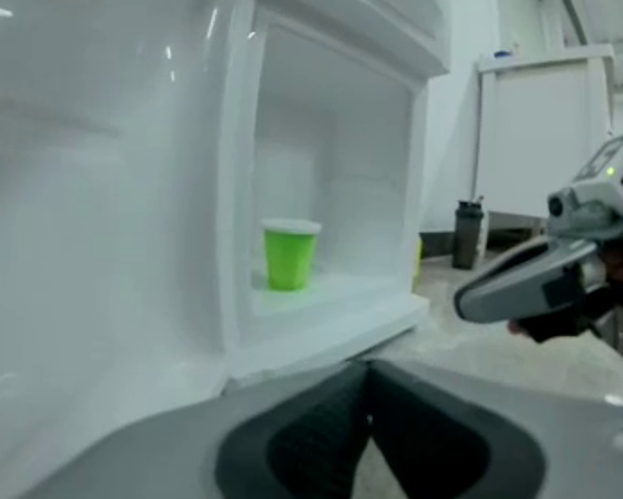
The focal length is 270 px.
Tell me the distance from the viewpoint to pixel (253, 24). Somewhere near 19 cm.
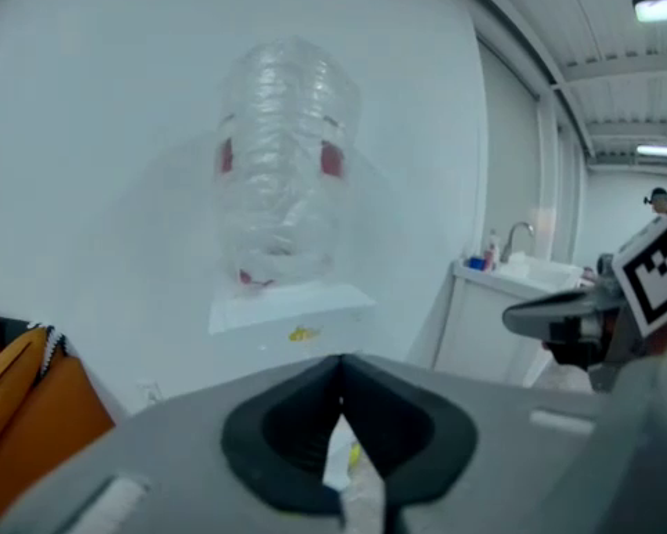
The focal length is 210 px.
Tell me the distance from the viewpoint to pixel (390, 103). Somewhere near 64 cm.
